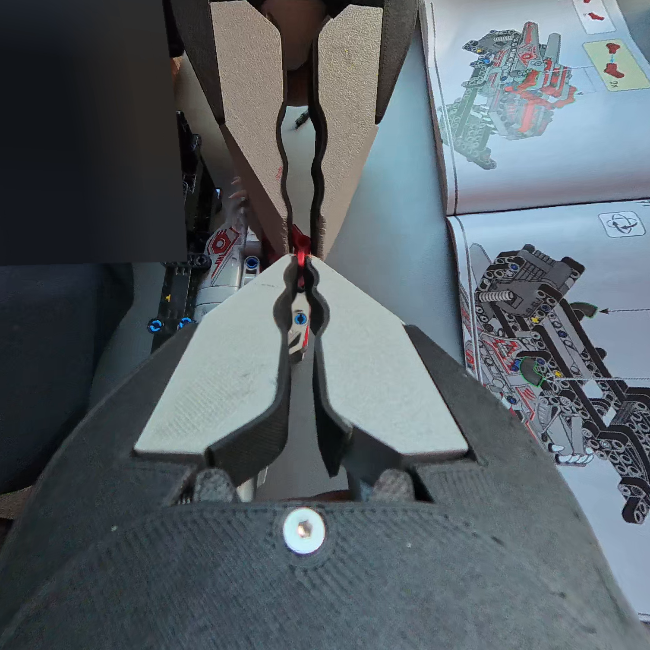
Operator: I need to know: is point column 547, row 607 over 30 mm from the camera?
(A) Yes
(B) No
Robot: (A)
Operator: Judge whether point column 618, row 342 lies more than 89 mm away from the camera.
(A) No
(B) Yes
Robot: (B)
Operator: Based on this photo, what's the distance between point column 171, row 327 and point column 320, row 112?
(A) 109 mm
(B) 55 mm
(C) 431 mm
(D) 217 mm
Robot: (A)
Operator: For this image, is the camera closer to point column 320, row 112 or not, when compared with point column 59, row 324?
(A) No
(B) Yes
Robot: (B)
